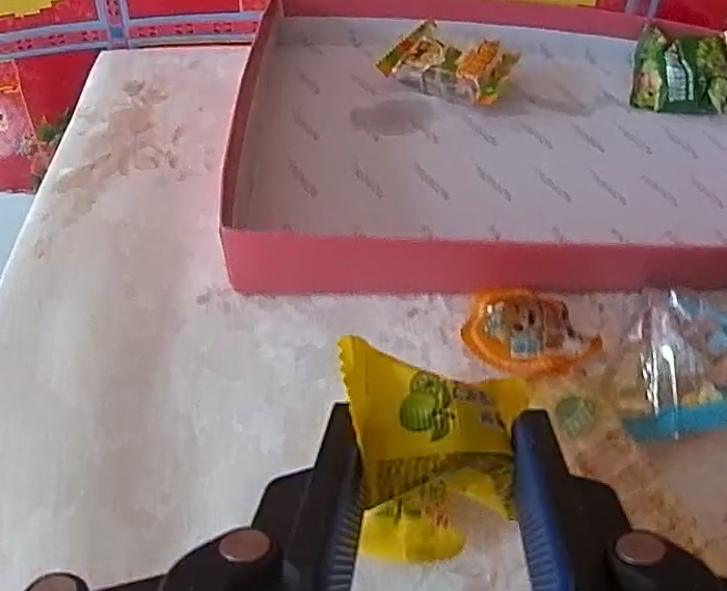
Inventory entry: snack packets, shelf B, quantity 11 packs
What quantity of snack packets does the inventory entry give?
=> The entry gives a quantity of 11 packs.
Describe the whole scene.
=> A black gripper holds a yellow snack packet above a pale, marbled tabletop. Behind it is a shallow pink box with a white inside, holding a yellow and orange packet and some green packaging. More wrapped items lie on the table to the right, and a bright red patterned surface shows at the top.
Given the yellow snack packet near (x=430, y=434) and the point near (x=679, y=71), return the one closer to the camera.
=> yellow snack packet
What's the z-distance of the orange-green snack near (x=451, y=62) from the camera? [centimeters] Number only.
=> 27.9
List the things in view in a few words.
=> Gripper, snack packets, pink box, clear plastic packaging, pale table
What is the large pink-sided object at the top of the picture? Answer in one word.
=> Box
